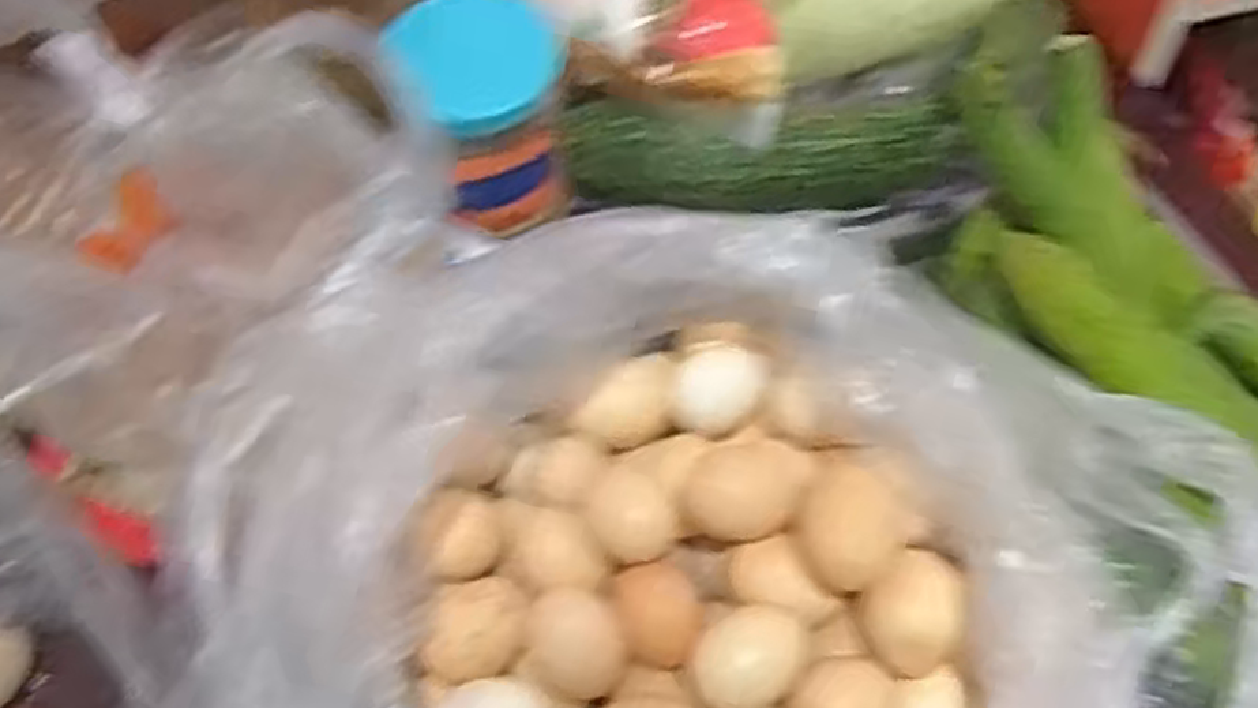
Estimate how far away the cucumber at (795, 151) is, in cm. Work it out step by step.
Endpoints: (564, 154), (969, 154)
Actual span ≈ 21.9 cm
Span in the image = 969 - 564 = 405 px
Focal length ≈ 1090 px
Depth = focal length · actual span / span in the image = 1090 · 21.9 / 405 = 58.9 cm
